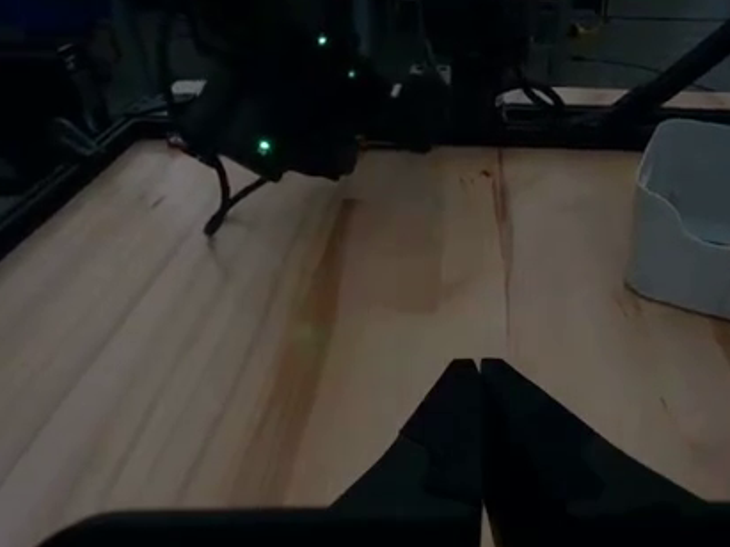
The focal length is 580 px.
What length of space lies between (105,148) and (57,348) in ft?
0.933

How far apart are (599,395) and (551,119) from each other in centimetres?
36.1

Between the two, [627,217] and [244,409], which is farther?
[627,217]

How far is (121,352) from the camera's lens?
0.377 m

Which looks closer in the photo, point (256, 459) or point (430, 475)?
point (430, 475)

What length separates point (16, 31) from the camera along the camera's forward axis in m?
2.948

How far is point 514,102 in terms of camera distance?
0.622m

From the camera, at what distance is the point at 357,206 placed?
19.94 inches

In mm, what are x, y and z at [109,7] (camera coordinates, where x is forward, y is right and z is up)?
(3028, -1265, 1324)

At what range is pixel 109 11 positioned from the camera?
9.965ft

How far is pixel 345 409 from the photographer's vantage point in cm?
32.5

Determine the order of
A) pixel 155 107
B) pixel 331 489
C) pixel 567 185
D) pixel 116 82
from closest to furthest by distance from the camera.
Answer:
pixel 331 489 → pixel 567 185 → pixel 155 107 → pixel 116 82

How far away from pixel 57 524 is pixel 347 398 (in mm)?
150

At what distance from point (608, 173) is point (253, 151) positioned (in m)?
0.331

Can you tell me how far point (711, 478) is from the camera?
0.267 meters

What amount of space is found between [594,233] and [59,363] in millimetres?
390

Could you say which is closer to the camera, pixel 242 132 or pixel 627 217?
pixel 242 132

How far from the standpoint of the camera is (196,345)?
0.378m

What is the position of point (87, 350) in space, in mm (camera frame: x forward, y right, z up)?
(382, -173, -49)

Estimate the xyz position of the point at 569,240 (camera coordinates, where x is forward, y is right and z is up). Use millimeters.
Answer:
(444, 163, 26)

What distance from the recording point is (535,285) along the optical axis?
401 millimetres

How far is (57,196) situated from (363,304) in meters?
0.315

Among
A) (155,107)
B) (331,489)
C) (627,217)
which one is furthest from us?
(155,107)
